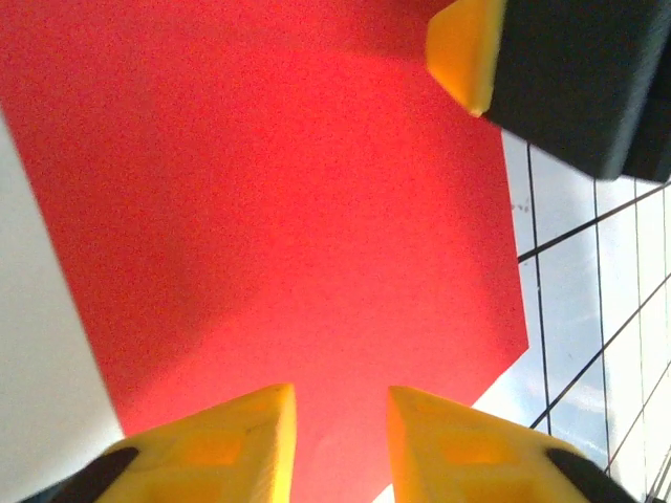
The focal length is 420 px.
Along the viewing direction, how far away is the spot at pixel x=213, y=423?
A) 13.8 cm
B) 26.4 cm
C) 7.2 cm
C
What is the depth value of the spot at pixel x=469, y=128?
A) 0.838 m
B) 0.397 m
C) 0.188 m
C
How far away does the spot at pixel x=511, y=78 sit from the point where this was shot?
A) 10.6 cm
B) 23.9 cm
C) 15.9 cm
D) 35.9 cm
A
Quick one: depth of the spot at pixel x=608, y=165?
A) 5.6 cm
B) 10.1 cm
B
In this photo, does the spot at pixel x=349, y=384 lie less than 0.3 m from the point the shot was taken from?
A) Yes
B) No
A
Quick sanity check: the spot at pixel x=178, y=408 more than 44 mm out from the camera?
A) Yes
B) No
A
